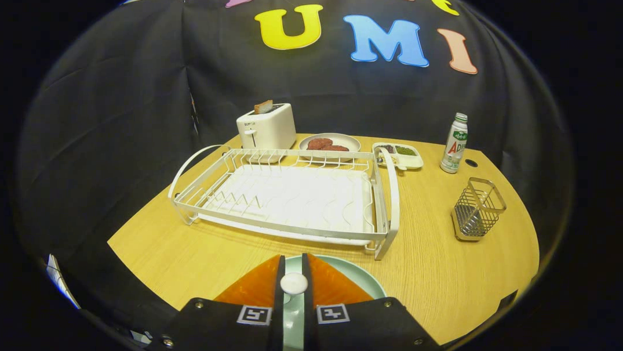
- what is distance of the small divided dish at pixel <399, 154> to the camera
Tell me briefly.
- 55.5 cm, roughly.
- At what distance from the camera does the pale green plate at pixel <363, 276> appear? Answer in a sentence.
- Its depth is about 18.5 cm.
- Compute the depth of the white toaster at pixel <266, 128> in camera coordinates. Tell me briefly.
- Depth: 49.1 cm.
